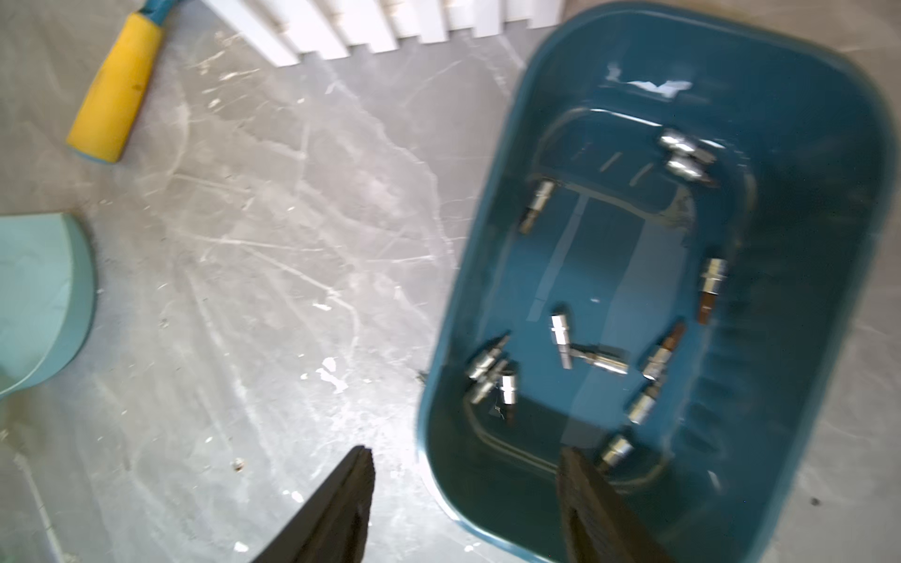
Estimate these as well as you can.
What's the left-right separation from the fingertips to the dark teal storage box at (639, 69) (m)? A rough figure will do.
right by 0.09
Quick one: fingertip distance to the yellow handle at (98, 135) (m)? A rough figure will do.
0.32
With 0.05 m more along my pointing direction, would I still be short of the dark teal storage box at (639, 69)?
Yes.
